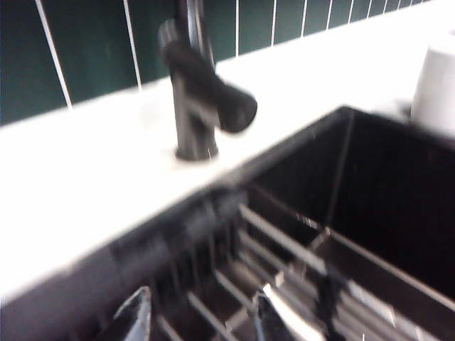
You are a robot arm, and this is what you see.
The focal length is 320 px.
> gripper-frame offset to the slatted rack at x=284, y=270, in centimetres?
5.2 centimetres to the right; 12.8 centimetres down; 13.6 centimetres forward.
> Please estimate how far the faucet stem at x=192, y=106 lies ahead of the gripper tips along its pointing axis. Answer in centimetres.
Around 22.7 centimetres.
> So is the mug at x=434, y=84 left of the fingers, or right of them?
Right.
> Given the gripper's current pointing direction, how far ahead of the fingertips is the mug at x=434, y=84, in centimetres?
Around 33.6 centimetres.
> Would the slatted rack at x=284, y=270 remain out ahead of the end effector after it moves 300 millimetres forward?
No.
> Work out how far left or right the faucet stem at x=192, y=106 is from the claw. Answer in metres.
0.031 metres to the left.
